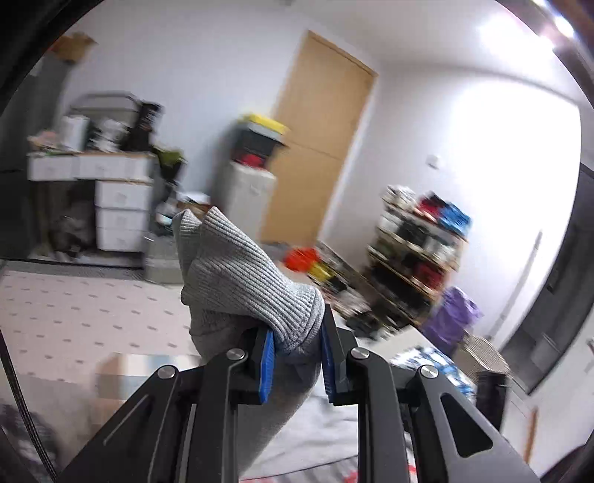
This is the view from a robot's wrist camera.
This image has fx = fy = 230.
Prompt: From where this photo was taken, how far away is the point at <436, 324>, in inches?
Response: It's about 44.3 inches away.

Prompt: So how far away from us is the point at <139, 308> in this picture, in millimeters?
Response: The camera is 830 millimeters from the point at <139, 308>.

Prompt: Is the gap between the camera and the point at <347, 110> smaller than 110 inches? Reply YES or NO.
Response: YES.

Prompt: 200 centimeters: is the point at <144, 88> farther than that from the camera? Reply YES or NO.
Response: NO.

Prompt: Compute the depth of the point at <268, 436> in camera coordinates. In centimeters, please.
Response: It's roughly 9.8 centimeters from the lens.

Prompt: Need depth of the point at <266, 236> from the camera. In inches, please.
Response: It's roughly 82.6 inches from the lens.

